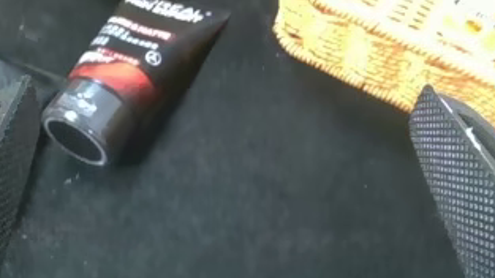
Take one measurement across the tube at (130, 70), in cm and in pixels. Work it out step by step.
Physical span ≈ 12.3 cm
Edge pixels: (69, 153), (181, 4)
Span in the image = √((181 - 69)² + (153 - 4)²) = 186 px
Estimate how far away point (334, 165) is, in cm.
28.7
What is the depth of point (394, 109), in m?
0.293
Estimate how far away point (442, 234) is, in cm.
26.3
